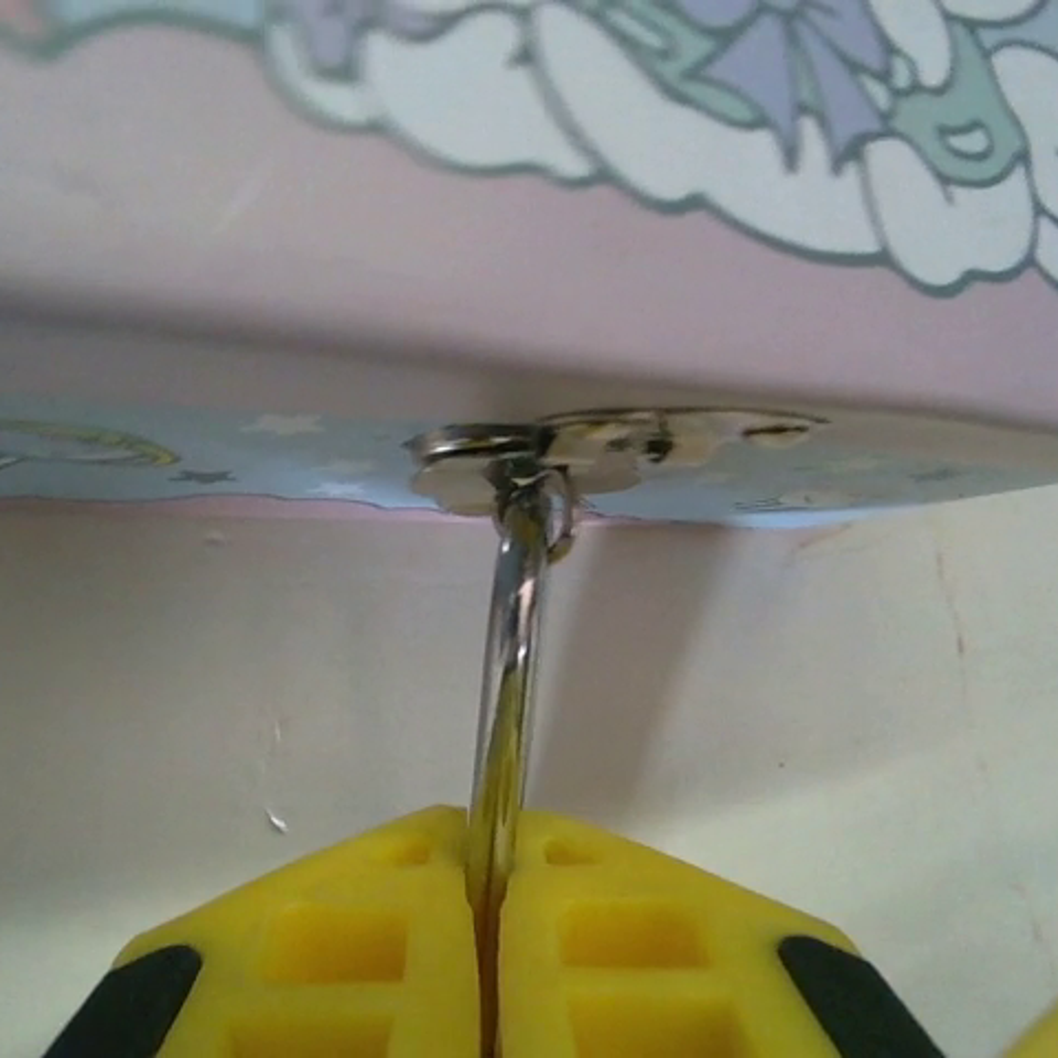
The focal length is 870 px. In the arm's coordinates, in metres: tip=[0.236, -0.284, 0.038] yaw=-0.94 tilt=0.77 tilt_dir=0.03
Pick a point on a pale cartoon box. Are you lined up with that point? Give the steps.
Pale cartoon box: at (430, 221)
Where the gripper would land if it went straight down: (404, 819)
Gap right in the picture ≈ -0.029 m (measured in the arm's xy plane; from this camera angle, the point appears right of the landing spot)
Gap up in the picture ≈ 0.041 m
Picture right, in the arm's axes = (cos(yaw), sin(yaw)) = (cos(-0.94), sin(-0.94)) = (0.590, -0.808)
Picture up, in the arm's axes = (-sin(yaw), cos(yaw)) = (0.808, 0.590)
Move = gap right × picture right + gap up × picture up = -0.029 × (0.590, -0.808) + 0.041 × (0.808, 0.590) = (0.016, 0.048) m
New position = tip + move = (0.236, -0.284) + (0.016, 0.048) = (0.252, -0.236) m
Length of the move = √(0.016² + 0.048²) = 0.051 m
Lined up (within 0.02 m)? 0.051 ≥ 0.02, so no
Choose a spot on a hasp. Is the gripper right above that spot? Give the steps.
Hasp: at (618, 448)
Where the gripper would land if it went straight down: (404, 819)
Gap right in the picture ≈ -0.004 m
Gap up in the picture ≈ 0.037 m
Picture right, in the arm's axes = (cos(yaw), sin(yaw)) = (cos(-0.94), sin(-0.94)) = (0.590, -0.808)
Picture up, in the arm's axes = (-sin(yaw), cos(yaw)) = (0.808, 0.590)
Move = gap right × picture right + gap up × picture up = -0.004 × (0.590, -0.808) + 0.037 × (0.808, 0.590) = (0.028, 0.025) m
New position = tip + move = (0.236, -0.284) + (0.028, 0.025) = (0.264, -0.259) m
Length of the move = √(0.028² + 0.025²) = 0.038 m
Lined up (within 0.02 m)? 0.038 ≥ 0.02, so no
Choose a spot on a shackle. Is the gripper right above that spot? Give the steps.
Shackle: at (510, 662)
Where the gripper would land if it went straight down: (404, 819)
Gap right in the picture ≈ -0.006 m (measured in the arm's xy plane; from this camera angle, the point appears right of the landing spot)
Gap up in the picture ≈ 0.021 m
Picture right, in the arm's axes = (cos(yaw), sin(yaw)) = (cos(-0.94), sin(-0.94)) = (0.590, -0.808)
Picture up, in the arm's axes = (-sin(yaw), cos(yaw)) = (0.808, 0.590)
Move = gap right × picture right + gap up × picture up = -0.006 × (0.590, -0.808) + 0.021 × (0.808, 0.590) = (0.013, 0.017) m
New position = tip + move = (0.236, -0.284) + (0.013, 0.017) = (0.249, -0.267) m
Length of the move = √(0.013² + 0.017²) = 0.021 m
Lined up (within 0.02 m)? 0.021 ≥ 0.02, so no
